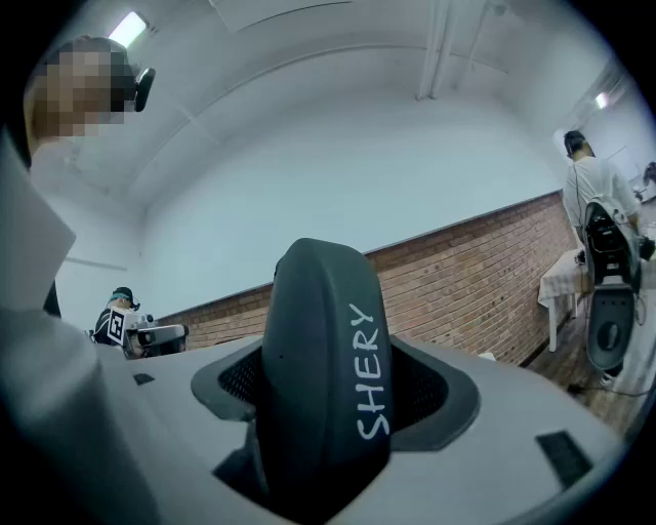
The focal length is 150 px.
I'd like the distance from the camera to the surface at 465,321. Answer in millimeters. 824 mm
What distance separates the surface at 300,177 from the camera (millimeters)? 1034 mm
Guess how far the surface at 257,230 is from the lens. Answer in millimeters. 1027 mm
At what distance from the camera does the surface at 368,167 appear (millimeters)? 962 mm
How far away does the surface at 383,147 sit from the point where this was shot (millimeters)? 969 mm
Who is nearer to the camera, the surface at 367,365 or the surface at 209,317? the surface at 367,365
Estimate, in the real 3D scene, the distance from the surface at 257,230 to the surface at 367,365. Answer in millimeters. 1128 mm
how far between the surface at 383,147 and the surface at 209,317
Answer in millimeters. 2035 mm
